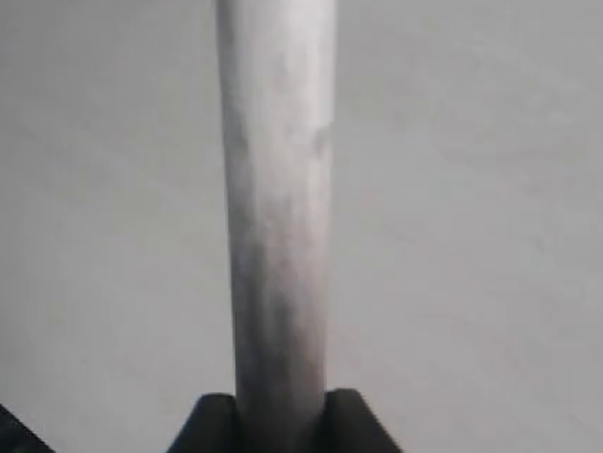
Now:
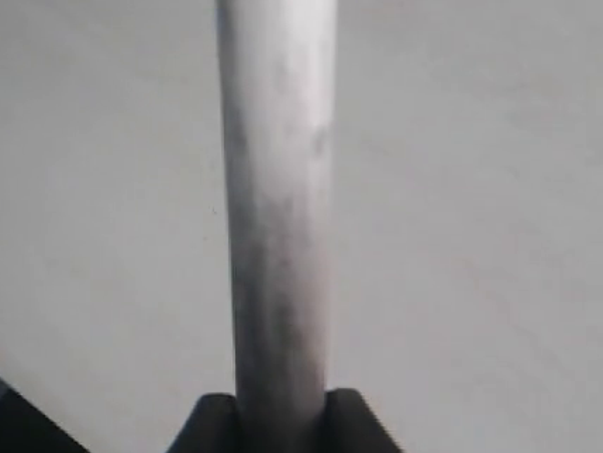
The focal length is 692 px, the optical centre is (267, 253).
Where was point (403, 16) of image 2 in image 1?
[402, 91]
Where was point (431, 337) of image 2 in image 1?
[479, 429]
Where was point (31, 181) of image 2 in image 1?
[88, 288]
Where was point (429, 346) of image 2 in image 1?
[477, 438]
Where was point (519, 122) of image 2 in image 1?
[539, 188]
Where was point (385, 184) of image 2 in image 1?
[407, 266]
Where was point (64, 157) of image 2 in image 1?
[112, 263]
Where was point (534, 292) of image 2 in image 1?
[585, 375]
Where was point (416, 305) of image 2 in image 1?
[457, 393]
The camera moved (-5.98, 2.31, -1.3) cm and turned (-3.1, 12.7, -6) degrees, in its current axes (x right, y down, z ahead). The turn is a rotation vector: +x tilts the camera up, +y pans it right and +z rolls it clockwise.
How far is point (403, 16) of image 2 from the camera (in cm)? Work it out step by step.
Same point in image 1: (402, 91)
Lens distortion: small
With the camera's turn undone = (402, 91) rotated by (3.1, -12.7, 6) degrees = (266, 62)
Disparity in x = 266 − 403 = -137 px
Pixels from centre = 266 − 267 = -1 px
Depth = (focal length × move right − pixels from centre × move ahead) / disparity = (692 × (-5.98) − (-1) × (-1.3)) / (-137) = (-4138.16 − 1.3) / (-137) = -4139.46 / (-137) = 30.2 cm
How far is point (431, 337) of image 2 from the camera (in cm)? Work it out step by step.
Same point in image 1: (479, 429)
Lens distortion: small
With the camera's turn undone = (479, 429) rotated by (3.1, -12.7, 6) degrees = (302, 396)
Disparity in x = 302 − 431 = -129 px
Pixels from centre = 302 − 267 = 35 px
Depth = (focal length × move right − pixels from centre × move ahead) / disparity = (692 × (-5.98) − 35 × (-1.3)) / (-129) = (-4138.16 − (-45.5)) / (-129) = -4092.66 / (-129) = 31.7 cm
